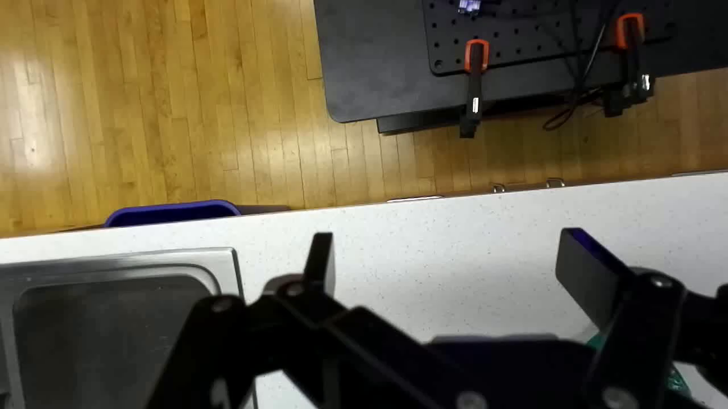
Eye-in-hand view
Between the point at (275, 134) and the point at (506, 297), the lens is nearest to the point at (506, 297).
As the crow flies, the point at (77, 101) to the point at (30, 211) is 49 cm.
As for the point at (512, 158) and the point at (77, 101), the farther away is the point at (77, 101).
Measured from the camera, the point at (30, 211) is 167 cm away.
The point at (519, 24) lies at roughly 53 cm from the camera.
